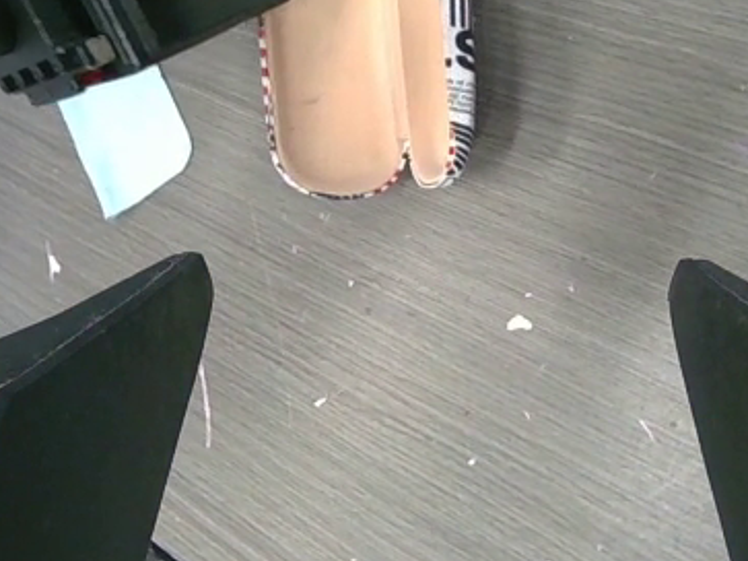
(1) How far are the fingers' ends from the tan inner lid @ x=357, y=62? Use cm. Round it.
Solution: 22 centimetres
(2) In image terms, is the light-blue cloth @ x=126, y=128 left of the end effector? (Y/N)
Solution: Y
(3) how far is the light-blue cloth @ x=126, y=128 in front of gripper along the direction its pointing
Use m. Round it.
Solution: 0.22 metres
